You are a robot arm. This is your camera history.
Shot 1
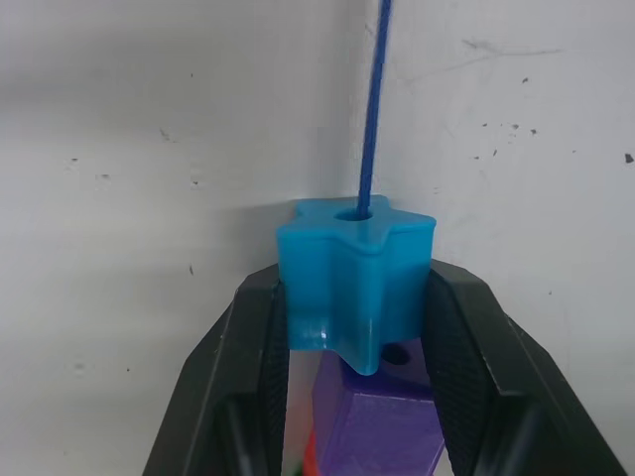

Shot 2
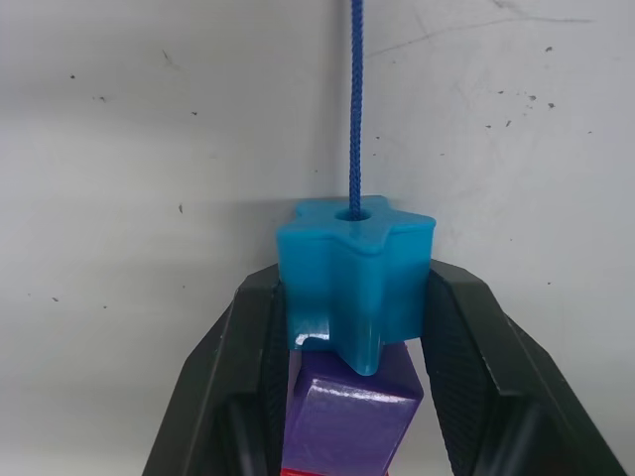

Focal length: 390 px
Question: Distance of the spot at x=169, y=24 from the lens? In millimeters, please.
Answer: around 82 mm

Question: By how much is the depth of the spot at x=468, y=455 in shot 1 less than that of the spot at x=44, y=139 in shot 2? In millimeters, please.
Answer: 24 mm

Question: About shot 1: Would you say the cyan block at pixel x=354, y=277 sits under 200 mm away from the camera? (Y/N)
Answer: Y

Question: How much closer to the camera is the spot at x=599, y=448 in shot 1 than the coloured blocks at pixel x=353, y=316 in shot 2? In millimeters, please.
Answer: 22 mm

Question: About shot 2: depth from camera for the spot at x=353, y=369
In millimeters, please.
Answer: around 87 mm

